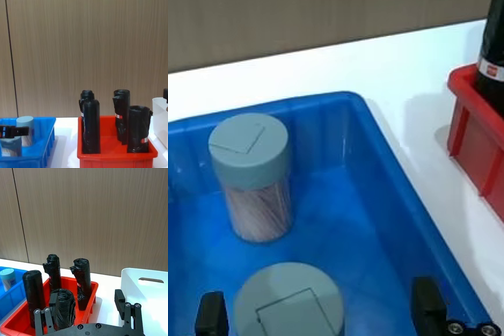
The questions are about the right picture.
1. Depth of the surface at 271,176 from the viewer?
It's roughly 0.268 meters from the lens.
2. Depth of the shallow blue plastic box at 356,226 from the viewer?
It's roughly 0.325 meters from the lens.
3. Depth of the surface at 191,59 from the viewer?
It's roughly 0.467 meters from the lens.
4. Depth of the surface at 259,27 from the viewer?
It's roughly 0.467 meters from the lens.
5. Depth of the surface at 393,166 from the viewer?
It's roughly 0.277 meters from the lens.
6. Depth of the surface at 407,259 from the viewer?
It's roughly 0.272 meters from the lens.
